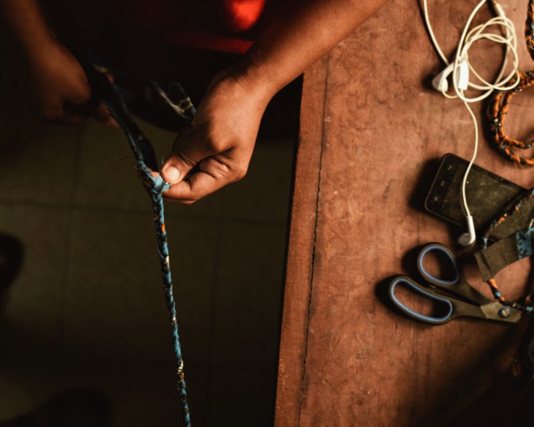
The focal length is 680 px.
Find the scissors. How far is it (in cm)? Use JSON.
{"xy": [449, 293], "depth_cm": 71.2}
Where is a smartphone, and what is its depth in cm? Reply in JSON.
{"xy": [478, 197], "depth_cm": 71.0}
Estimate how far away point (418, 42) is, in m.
0.71
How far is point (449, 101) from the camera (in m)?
0.71
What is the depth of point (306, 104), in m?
0.70
